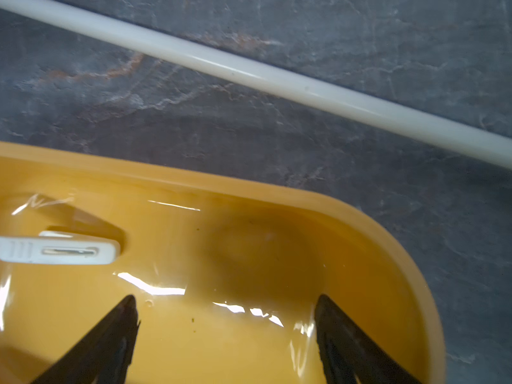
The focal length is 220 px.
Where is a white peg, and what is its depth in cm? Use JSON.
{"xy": [32, 250], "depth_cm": 13.3}
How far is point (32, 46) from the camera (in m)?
0.16
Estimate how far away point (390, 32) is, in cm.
13.2
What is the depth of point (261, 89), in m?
0.14
